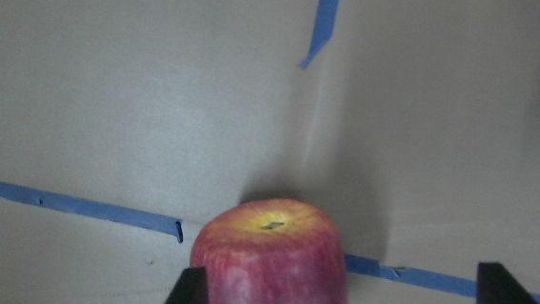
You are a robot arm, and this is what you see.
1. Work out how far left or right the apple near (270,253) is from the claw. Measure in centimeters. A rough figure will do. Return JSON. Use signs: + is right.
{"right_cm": -3}
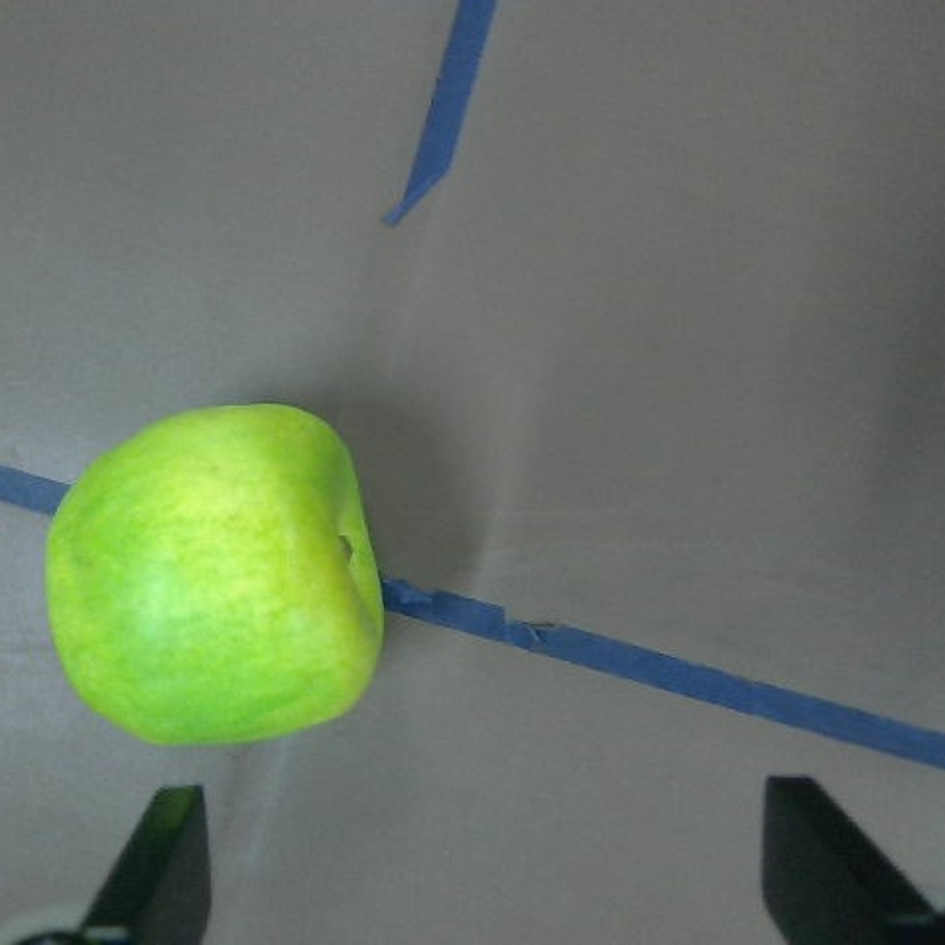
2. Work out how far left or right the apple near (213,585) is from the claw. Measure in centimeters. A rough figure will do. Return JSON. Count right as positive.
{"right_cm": -5}
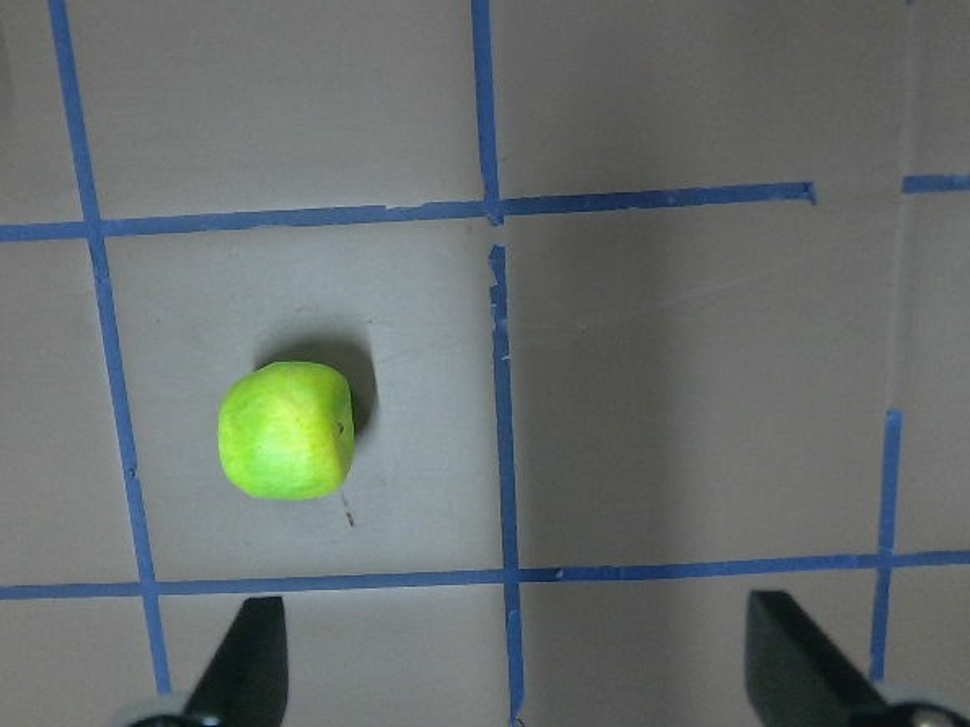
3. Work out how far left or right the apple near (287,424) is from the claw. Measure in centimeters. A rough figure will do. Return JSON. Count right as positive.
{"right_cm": -10}
